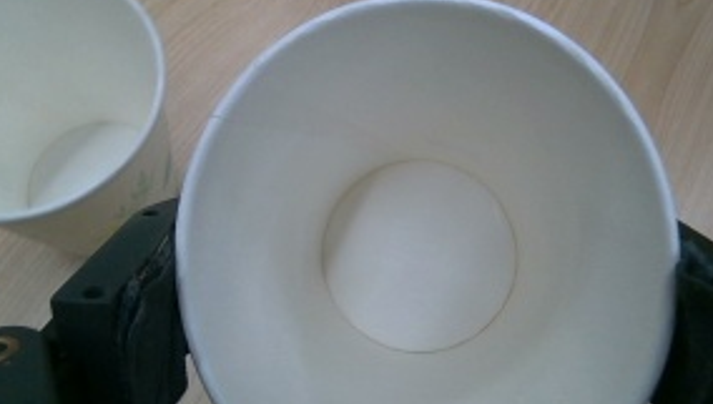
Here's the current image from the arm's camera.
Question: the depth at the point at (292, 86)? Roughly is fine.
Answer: around 90 mm

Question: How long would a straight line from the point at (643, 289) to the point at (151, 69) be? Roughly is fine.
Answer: around 130 mm

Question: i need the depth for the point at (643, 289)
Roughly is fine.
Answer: around 84 mm

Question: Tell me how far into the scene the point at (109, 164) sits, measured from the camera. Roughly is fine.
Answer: around 208 mm

